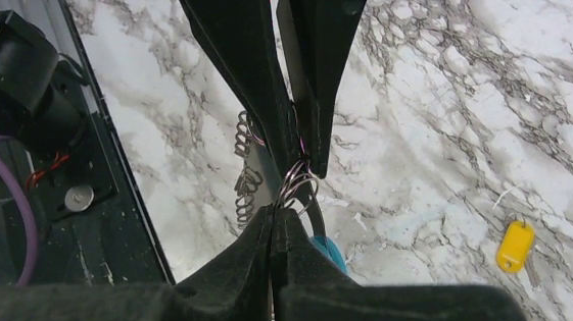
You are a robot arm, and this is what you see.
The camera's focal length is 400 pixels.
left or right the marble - Right.
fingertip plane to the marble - 8.6 in.
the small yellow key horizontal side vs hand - Right.
